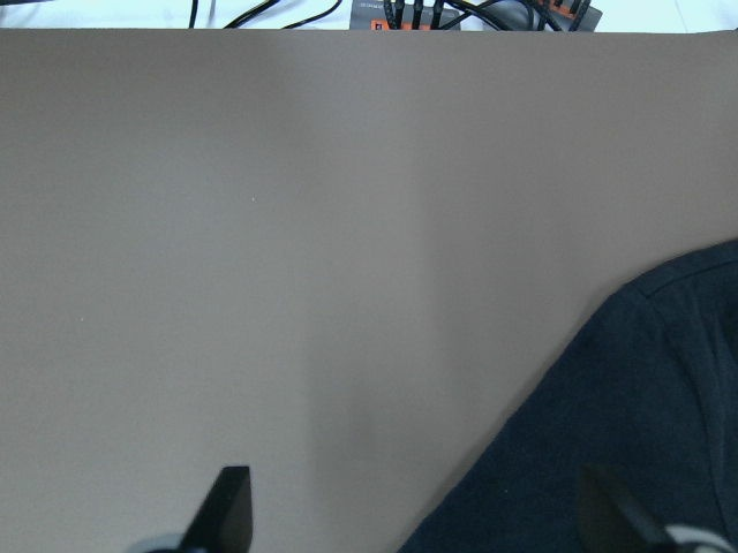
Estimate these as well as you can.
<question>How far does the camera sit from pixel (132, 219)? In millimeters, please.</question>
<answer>313 millimeters from the camera.</answer>
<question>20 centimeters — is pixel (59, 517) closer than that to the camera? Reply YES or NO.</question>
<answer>NO</answer>
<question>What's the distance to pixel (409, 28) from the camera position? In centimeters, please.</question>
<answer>I'd estimate 42.7 centimeters.</answer>
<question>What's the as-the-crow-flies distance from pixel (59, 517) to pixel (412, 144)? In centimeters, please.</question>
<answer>Somewhere around 28.3 centimeters.</answer>
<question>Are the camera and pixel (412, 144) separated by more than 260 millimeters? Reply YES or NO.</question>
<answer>YES</answer>
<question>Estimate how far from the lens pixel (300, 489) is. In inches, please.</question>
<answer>Roughly 10.3 inches.</answer>
